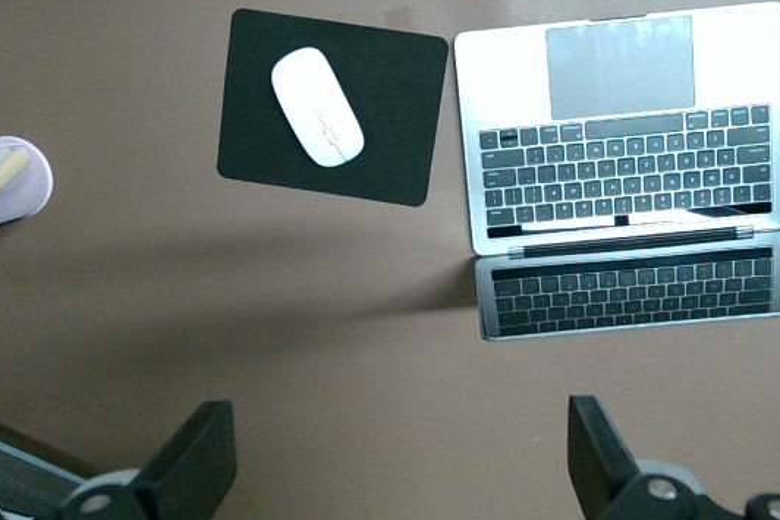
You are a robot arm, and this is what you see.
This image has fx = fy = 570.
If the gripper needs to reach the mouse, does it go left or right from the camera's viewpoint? left
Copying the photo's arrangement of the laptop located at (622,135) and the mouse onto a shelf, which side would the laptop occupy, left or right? right
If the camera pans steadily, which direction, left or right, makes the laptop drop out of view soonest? left
